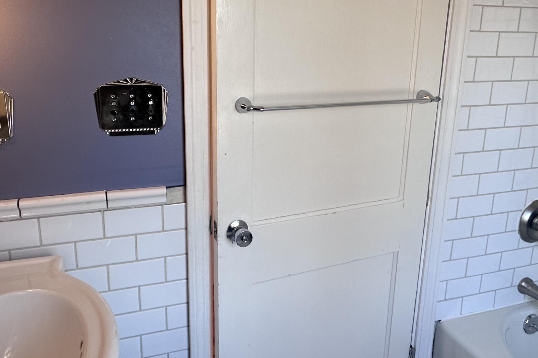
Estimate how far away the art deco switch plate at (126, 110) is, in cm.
106.9
